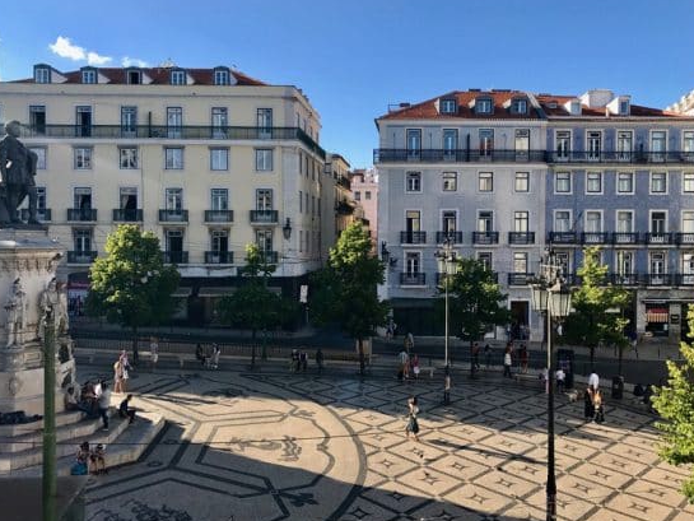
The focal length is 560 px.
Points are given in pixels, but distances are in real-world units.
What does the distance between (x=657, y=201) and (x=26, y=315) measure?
36.7 metres

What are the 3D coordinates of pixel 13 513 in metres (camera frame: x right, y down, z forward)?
(-4.05, 3.07, 6.79)

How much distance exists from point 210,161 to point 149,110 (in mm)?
5211

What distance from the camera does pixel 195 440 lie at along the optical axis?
18.0 m

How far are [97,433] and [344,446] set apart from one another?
7.54 m

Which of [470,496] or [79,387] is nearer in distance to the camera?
[470,496]

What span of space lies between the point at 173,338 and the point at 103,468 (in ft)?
61.7

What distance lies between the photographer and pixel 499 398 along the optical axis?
78.8ft

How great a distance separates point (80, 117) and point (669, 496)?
1467 inches

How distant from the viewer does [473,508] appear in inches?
541

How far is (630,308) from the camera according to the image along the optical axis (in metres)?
37.6

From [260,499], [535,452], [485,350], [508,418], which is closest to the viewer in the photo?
[260,499]

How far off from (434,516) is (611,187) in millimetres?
30389

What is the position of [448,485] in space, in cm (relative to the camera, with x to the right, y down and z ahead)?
(270, 598, 1505)

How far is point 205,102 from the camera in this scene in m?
37.0

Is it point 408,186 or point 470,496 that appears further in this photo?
point 408,186

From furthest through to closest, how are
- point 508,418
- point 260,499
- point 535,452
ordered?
point 508,418 > point 535,452 > point 260,499

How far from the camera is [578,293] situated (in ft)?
85.7

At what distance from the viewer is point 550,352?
13.2 metres

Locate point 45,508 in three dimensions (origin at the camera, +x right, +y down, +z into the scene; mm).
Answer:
(-2992, 2460, 5553)

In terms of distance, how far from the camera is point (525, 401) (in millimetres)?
23501

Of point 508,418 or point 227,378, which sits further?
point 227,378

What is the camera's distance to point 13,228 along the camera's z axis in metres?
16.7
